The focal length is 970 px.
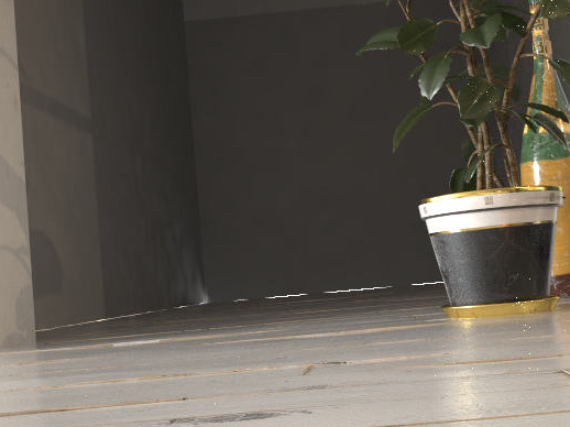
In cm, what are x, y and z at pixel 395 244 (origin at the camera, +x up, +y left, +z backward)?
(-28, -101, -881)

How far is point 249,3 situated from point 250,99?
2.95 feet

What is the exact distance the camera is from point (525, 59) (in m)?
5.99

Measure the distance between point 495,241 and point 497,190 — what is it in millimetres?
120

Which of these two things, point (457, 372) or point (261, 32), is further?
point (261, 32)

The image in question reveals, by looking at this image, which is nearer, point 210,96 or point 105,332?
point 105,332

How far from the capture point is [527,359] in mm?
1232

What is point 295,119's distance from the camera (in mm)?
8966

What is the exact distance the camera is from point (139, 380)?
1437mm

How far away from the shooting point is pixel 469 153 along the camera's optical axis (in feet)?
8.60

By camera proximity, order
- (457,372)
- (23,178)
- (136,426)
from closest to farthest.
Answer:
1. (136,426)
2. (457,372)
3. (23,178)

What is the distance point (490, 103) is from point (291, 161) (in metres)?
6.69

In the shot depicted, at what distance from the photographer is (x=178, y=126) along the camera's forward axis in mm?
8418

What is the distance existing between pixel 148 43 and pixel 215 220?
2.06 metres

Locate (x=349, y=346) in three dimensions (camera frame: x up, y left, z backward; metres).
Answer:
(-0.23, -0.11, -1.72)

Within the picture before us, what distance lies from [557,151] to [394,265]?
234 inches

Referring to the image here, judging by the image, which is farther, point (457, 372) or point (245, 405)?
point (457, 372)

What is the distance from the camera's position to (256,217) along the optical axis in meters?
8.94

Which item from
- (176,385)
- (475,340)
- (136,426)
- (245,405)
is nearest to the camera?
(136,426)

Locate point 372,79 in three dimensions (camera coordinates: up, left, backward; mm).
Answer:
(1231, -807, -8918)

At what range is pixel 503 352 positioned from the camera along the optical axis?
1321 mm

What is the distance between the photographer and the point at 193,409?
3.32ft

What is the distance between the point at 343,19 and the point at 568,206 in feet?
20.9
